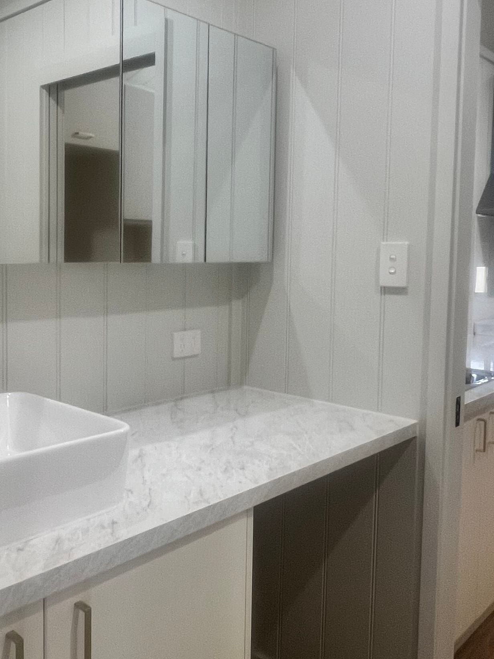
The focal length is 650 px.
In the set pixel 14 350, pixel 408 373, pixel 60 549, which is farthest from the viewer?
pixel 408 373

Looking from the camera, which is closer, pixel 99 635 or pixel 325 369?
pixel 99 635

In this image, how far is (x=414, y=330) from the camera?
5.75ft

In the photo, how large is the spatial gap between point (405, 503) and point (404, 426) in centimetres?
23

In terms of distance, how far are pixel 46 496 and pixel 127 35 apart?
3.68ft

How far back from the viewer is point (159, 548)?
1098mm

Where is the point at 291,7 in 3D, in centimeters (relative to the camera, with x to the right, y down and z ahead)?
(12, -97, 191)

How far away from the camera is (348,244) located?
1.86 m

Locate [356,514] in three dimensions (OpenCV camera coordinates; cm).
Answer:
(29, 51, 191)

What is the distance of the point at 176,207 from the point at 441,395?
837mm

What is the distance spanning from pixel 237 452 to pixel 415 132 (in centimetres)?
92

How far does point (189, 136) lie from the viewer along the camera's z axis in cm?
173

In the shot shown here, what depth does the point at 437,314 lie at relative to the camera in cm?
170

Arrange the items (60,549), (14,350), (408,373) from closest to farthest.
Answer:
(60,549) < (14,350) < (408,373)

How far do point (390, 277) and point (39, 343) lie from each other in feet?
3.06

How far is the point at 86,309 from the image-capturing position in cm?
167

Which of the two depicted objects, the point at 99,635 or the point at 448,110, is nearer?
the point at 99,635

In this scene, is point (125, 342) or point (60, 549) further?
point (125, 342)

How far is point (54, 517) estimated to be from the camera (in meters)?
1.04

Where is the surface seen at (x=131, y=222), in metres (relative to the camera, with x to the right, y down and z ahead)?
(-0.30, -0.28, 1.60)

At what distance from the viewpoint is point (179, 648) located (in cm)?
116

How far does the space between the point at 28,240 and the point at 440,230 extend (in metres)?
1.00

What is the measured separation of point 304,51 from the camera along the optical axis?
189 centimetres
